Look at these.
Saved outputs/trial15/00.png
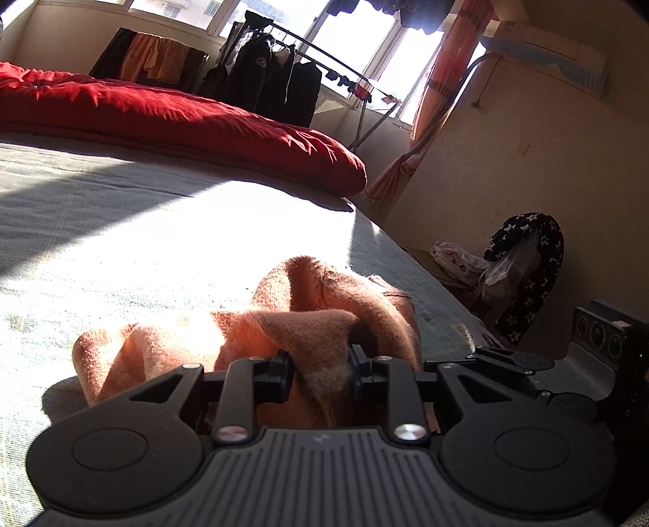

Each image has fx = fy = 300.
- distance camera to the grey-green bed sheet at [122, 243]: 12.1 inches.
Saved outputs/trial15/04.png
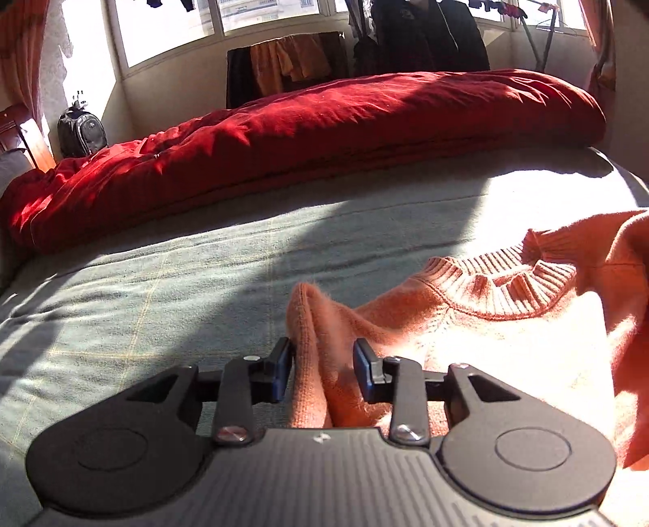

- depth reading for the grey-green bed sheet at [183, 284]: 13.5 inches.
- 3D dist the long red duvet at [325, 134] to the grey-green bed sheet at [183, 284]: 13.3 inches.
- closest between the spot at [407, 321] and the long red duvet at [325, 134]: The spot at [407, 321].
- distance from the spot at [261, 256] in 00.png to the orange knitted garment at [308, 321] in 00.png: 13.1 inches.
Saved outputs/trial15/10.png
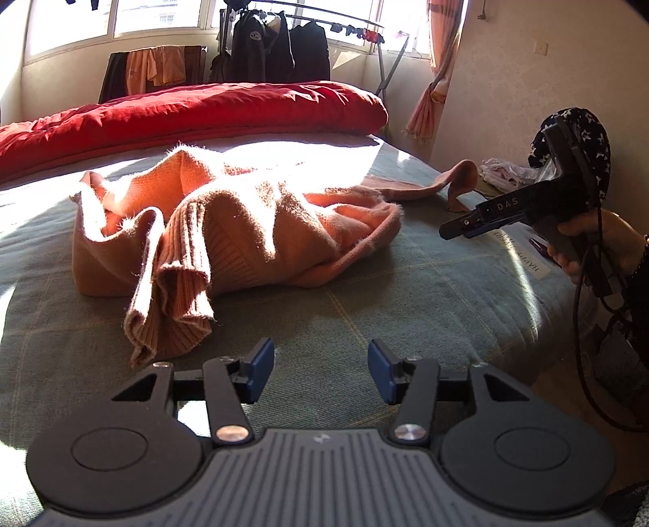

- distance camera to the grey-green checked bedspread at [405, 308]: 12.0 inches.
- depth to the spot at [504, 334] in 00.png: 46.1 inches.
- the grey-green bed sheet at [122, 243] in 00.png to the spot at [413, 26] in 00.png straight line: 85.9 inches.
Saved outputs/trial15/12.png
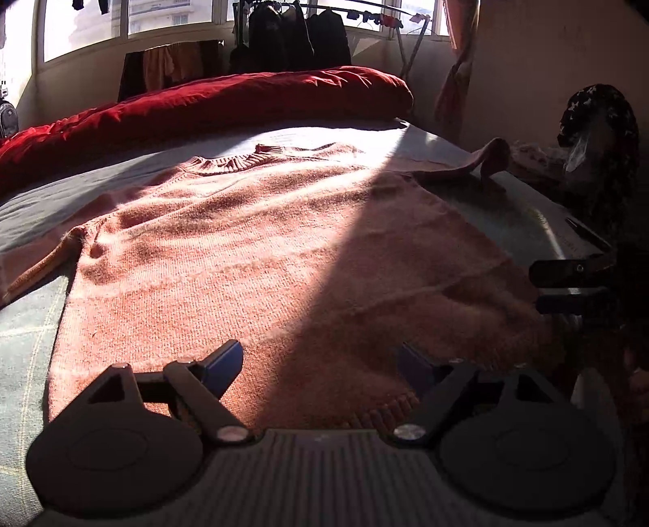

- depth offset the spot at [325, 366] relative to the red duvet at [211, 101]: -19.4 inches.
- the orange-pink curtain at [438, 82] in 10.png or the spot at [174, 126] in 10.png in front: The spot at [174, 126] in 10.png.
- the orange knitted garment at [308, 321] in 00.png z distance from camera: 5.2 inches.
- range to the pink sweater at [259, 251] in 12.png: 11.3 inches.
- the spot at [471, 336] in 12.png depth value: 8.8 inches.
